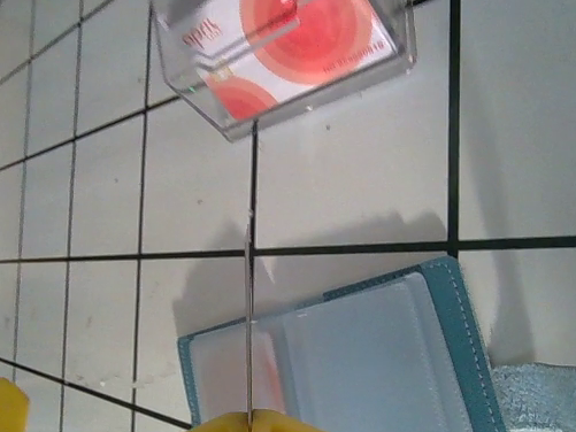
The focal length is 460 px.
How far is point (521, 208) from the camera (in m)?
0.154
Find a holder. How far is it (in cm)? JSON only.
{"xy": [377, 370], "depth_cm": 17.9}
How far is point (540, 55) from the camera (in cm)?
15.2
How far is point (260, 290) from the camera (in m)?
0.231
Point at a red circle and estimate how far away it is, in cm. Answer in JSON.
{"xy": [302, 29], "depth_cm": 18.0}
